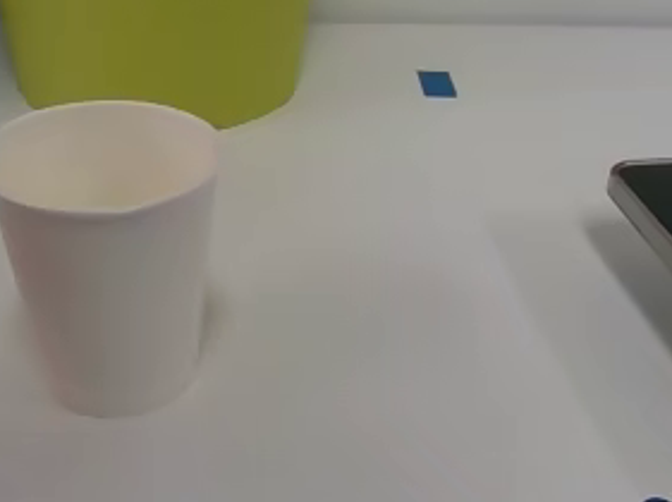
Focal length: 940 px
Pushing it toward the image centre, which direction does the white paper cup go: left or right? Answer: right
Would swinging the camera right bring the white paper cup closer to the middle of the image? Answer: no
